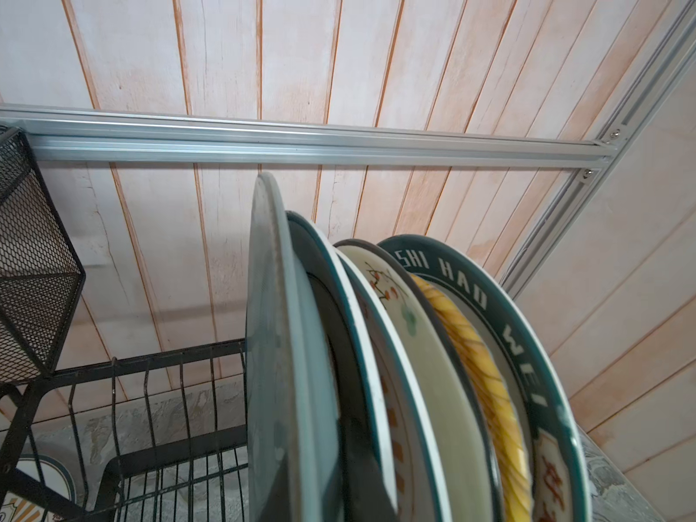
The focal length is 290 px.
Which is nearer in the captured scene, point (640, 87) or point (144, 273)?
point (144, 273)

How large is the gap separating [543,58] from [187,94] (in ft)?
1.43

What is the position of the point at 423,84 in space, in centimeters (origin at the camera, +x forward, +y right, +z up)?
(36.0, 8.8, 19.5)

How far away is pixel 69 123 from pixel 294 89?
19.4 cm

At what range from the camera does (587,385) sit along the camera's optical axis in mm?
598

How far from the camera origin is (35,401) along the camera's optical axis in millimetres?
183

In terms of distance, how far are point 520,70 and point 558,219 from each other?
30.6 centimetres

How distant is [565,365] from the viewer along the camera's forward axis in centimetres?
62.9

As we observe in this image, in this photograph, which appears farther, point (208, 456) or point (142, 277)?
point (208, 456)

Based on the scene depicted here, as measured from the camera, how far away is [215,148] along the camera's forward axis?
0.27m

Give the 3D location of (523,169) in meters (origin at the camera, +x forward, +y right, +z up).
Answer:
(0.515, 0.289, 0.142)

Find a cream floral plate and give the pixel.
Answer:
(406, 325)

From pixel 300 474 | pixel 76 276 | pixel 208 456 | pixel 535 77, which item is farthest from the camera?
pixel 535 77

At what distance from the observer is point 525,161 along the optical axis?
1.440ft

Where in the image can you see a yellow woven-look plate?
(482,361)

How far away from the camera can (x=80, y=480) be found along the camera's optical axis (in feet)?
1.09

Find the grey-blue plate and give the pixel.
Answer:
[274, 338]

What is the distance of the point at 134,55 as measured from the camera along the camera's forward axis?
23.6 centimetres

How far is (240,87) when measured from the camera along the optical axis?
28.3 centimetres

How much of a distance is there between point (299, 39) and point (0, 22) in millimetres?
223
